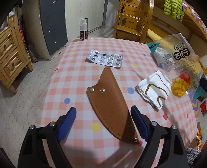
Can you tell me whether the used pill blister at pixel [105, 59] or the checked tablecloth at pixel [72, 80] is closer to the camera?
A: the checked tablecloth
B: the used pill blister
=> A
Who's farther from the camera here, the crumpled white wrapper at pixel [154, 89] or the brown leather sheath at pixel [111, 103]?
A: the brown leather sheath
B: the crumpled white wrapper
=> B
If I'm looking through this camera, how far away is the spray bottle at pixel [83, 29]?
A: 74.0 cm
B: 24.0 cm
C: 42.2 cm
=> B
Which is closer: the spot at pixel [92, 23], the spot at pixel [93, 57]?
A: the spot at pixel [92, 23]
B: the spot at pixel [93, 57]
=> B
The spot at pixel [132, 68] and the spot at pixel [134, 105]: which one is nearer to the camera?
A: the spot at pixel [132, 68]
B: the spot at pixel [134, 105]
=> B
